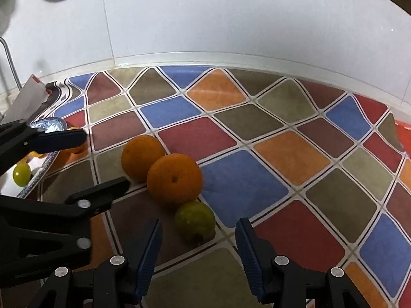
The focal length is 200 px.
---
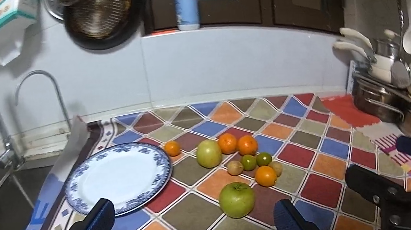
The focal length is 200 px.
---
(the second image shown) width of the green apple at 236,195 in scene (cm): 5.0
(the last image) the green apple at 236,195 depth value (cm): 25.5
